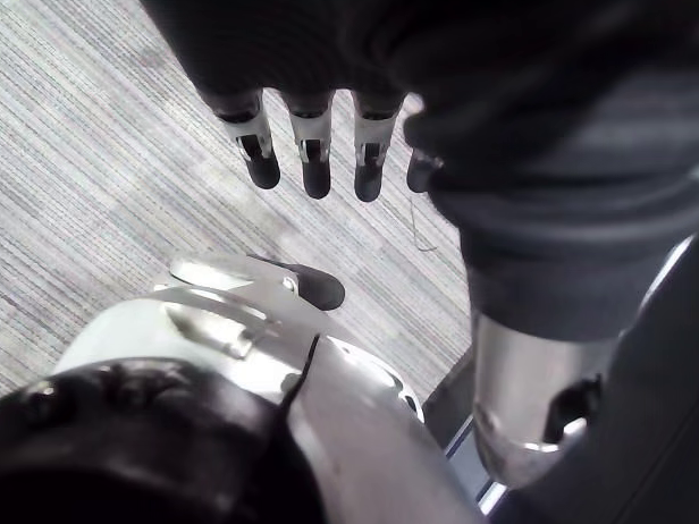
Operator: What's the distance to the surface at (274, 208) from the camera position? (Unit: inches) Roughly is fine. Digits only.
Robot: 22
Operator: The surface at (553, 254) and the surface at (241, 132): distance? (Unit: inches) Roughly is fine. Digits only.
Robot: 5
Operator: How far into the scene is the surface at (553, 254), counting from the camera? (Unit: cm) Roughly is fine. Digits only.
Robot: 6
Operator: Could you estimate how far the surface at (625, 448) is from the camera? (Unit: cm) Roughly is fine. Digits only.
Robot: 54
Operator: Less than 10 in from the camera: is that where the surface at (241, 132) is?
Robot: yes
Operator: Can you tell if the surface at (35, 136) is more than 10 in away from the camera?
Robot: yes
